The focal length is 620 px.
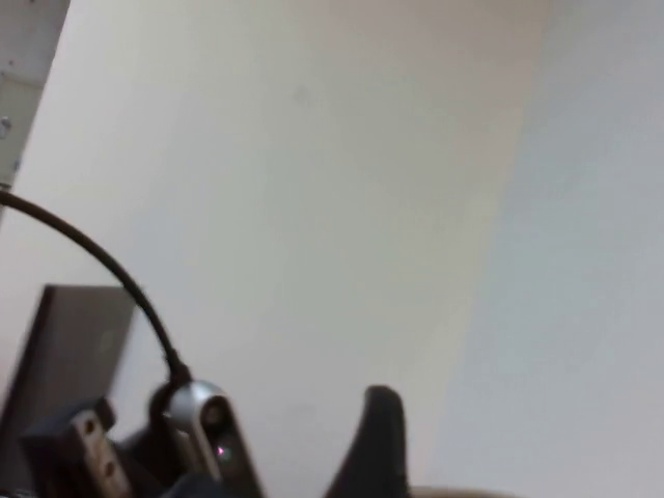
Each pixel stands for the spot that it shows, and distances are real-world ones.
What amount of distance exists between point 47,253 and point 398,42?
1.976 feet

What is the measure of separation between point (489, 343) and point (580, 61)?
1.413 feet

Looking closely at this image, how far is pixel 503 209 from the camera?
0.963 metres

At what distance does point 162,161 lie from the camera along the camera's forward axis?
2.771ft

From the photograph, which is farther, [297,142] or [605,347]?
[297,142]

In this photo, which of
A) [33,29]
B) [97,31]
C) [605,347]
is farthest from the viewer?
[33,29]

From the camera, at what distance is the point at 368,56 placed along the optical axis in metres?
0.959

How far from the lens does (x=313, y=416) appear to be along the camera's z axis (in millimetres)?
860

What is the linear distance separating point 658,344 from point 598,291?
11.1cm

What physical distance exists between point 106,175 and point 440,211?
1.591 feet

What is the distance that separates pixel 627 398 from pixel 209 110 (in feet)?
2.071

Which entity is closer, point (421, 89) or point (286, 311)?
point (286, 311)

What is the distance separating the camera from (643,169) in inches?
28.33

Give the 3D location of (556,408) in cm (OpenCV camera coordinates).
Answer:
(26.0, 16.1, 70.8)

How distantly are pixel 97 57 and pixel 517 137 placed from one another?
0.641 m

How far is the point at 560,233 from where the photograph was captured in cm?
81.4

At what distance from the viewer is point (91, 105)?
830mm

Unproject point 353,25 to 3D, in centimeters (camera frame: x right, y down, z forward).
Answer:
(4.1, -36.8, 95.9)

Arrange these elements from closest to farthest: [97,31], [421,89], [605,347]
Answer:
[605,347], [97,31], [421,89]

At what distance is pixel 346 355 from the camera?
0.885 meters

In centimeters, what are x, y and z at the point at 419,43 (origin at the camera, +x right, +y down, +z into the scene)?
(14.7, -35.1, 98.7)

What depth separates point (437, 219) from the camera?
95.6 cm

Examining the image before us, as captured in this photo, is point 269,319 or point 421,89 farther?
point 421,89
